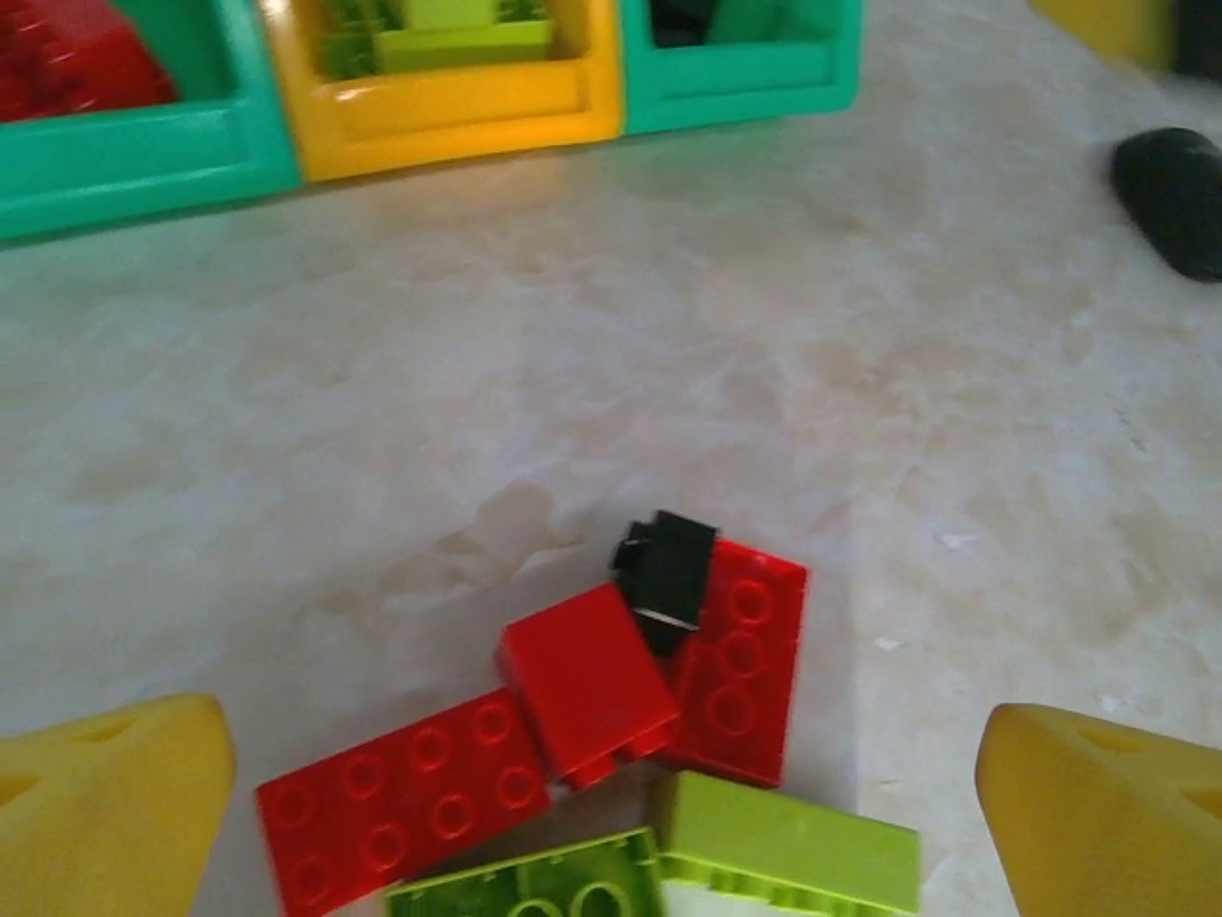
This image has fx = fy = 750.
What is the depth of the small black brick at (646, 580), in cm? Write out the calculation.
Real size ~ 2.7 cm
Edge pixels: (613, 573), (706, 594)
Apparent size = sqrt((706 - 613)**2 + (594 - 573)**2) = 95 px
Distance = focal length * real size / apparent size = 750 * 2.7 / 95 = 21.3 cm
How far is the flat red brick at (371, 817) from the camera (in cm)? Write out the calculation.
Real size ~ 6.3 cm
Edge pixels: (272, 859), (534, 749)
Apparent size = sqrt((534 - 272)**2 + (859 - 749)**2) = 284 px
Distance = focal length * real size / apparent size = 750 * 6.3 / 284 = 16.6 cm
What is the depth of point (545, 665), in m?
0.187
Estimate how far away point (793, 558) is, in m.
0.253
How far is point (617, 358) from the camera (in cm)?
27.6
